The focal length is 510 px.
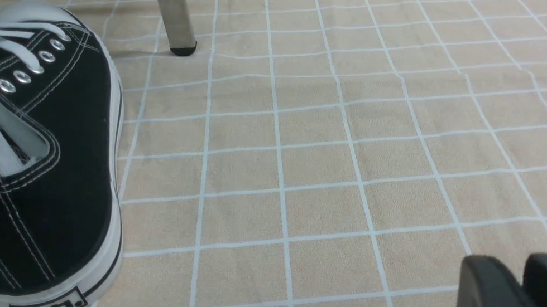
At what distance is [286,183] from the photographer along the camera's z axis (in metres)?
0.305

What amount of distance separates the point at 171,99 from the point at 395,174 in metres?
0.171

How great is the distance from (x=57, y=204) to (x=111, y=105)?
12.2cm

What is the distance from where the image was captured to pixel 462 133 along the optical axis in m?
0.327

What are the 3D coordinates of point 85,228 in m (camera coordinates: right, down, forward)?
(-0.086, 0.035, 0.237)

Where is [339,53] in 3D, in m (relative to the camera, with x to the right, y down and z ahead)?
(0.052, -0.080, 0.406)

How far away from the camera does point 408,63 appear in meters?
0.389

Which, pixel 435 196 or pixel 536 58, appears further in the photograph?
pixel 536 58

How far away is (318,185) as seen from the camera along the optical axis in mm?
302

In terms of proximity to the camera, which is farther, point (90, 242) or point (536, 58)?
point (536, 58)

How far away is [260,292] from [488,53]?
0.887 ft

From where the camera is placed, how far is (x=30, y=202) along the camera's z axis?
0.694 feet

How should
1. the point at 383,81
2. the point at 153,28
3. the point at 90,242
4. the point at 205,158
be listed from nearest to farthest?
the point at 90,242 < the point at 205,158 < the point at 383,81 < the point at 153,28

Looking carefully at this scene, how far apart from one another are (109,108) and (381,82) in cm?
19.0

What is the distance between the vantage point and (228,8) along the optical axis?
0.470m

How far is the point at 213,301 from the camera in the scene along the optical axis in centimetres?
24.9

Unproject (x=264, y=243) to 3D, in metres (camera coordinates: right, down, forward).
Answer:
(-0.005, 0.049, 0.273)

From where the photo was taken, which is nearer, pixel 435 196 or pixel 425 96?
pixel 435 196

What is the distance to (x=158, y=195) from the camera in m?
0.305

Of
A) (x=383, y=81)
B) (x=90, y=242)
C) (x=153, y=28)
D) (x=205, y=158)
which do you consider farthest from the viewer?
(x=153, y=28)

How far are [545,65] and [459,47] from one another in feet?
0.214

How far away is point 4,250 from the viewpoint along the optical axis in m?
0.215

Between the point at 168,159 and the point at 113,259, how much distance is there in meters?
0.088
